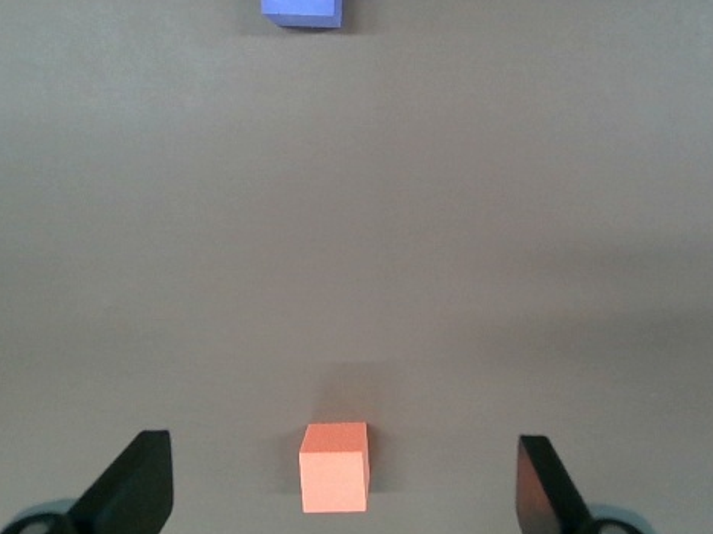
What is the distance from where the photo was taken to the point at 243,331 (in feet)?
1.98

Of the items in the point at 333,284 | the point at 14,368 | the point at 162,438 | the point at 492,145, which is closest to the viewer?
the point at 162,438

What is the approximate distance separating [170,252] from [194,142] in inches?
4.37

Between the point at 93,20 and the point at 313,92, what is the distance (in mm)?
213

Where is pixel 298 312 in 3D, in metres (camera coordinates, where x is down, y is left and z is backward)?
(0.044, 0.057, -0.595)

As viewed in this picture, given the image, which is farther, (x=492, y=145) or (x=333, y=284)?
(x=333, y=284)

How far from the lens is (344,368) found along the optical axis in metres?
0.61

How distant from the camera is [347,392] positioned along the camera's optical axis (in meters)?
0.61

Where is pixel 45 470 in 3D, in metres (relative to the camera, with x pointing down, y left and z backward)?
(0.215, 0.329, -0.654)

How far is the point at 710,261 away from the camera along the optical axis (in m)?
0.56

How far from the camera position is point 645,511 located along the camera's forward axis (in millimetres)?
620

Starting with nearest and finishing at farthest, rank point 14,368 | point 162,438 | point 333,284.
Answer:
point 162,438 < point 333,284 < point 14,368

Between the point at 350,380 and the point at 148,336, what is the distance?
0.21 metres

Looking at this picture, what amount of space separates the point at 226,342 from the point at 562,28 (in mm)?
442

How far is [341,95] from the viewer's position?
0.54 m

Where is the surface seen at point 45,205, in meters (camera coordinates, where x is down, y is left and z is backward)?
(-0.061, 0.303, -0.587)

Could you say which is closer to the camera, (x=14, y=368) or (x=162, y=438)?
(x=162, y=438)

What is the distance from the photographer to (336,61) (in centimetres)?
53.7

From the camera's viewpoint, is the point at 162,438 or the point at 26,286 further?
the point at 26,286

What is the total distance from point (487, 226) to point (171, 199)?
306 mm

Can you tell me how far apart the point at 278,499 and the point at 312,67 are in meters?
0.45

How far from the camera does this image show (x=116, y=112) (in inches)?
22.10

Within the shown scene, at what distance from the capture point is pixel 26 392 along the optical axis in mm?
634
